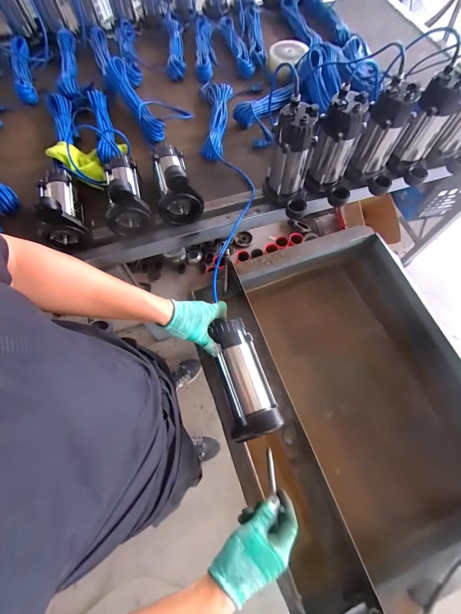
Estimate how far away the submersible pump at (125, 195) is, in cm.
72.5
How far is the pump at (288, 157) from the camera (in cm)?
68.5
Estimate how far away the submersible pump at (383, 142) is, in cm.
72.1
